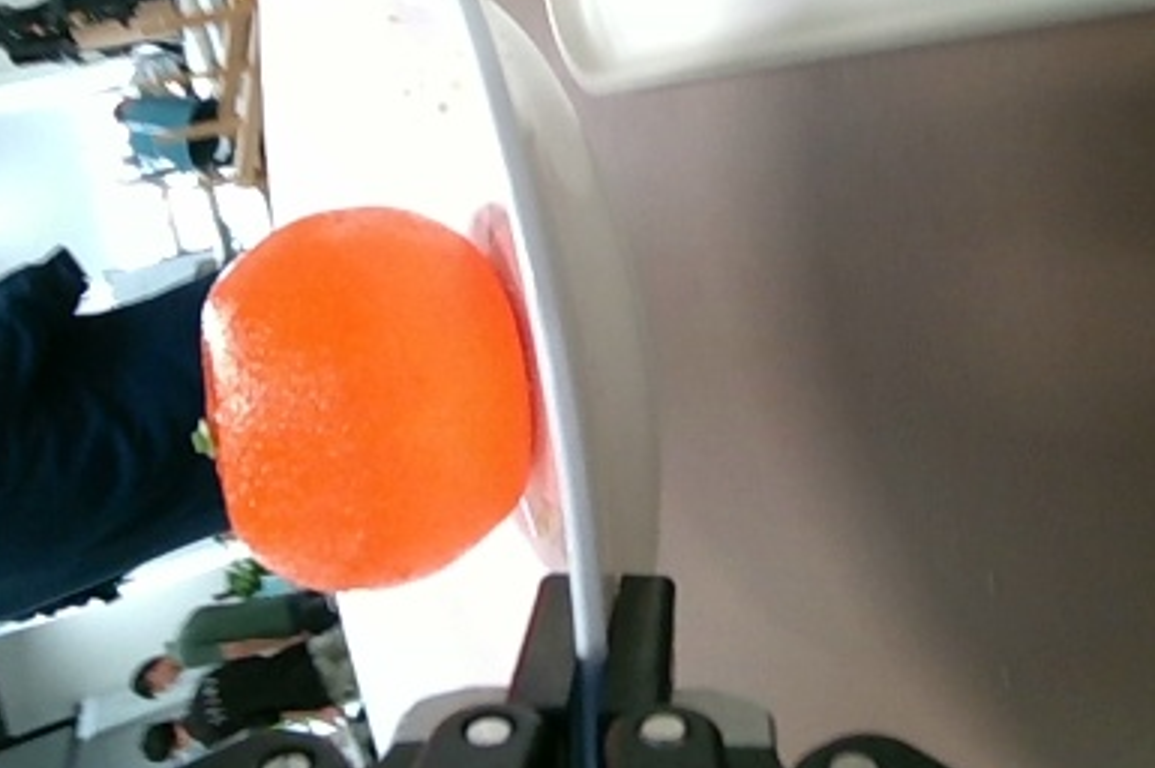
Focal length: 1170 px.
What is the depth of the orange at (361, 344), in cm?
20.7
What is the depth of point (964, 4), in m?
0.24
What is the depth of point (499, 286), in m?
0.21
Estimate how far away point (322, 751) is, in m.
0.11
